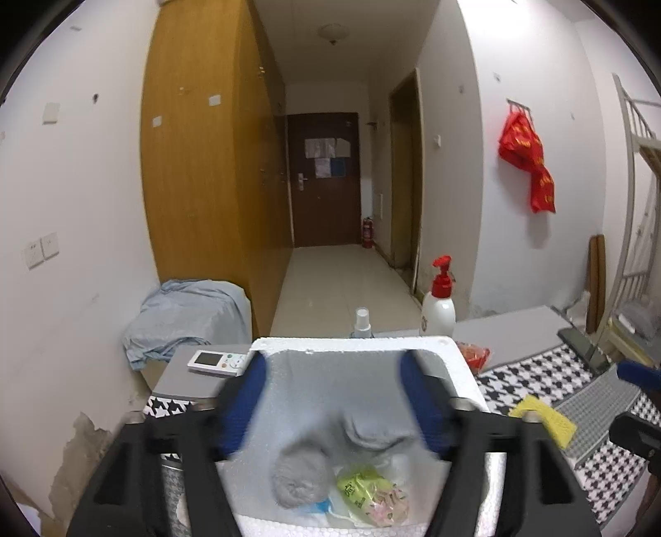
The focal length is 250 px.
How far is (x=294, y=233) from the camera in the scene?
3.77 meters

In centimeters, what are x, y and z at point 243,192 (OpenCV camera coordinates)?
(-48.8, -51.8, 126.2)

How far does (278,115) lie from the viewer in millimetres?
2439

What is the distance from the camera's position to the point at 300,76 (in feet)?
8.43

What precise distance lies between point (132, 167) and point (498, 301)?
229.5 centimetres

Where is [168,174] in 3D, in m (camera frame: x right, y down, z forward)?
(-0.871, -0.598, 1.047)

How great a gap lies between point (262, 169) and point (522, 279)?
6.610 ft

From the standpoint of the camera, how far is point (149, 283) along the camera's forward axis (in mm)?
1178

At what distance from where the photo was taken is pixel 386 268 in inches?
114.61

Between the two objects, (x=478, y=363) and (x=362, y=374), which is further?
(x=478, y=363)

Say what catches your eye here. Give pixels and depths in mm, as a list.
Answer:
- red bag (526, 159): 931 mm

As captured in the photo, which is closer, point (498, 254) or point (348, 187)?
point (498, 254)

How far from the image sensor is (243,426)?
79 millimetres

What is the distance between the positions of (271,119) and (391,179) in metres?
1.42

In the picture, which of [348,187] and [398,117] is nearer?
[398,117]

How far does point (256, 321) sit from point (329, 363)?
1.34 m

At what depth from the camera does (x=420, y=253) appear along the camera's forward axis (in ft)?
6.87

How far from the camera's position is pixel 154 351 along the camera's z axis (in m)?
0.88
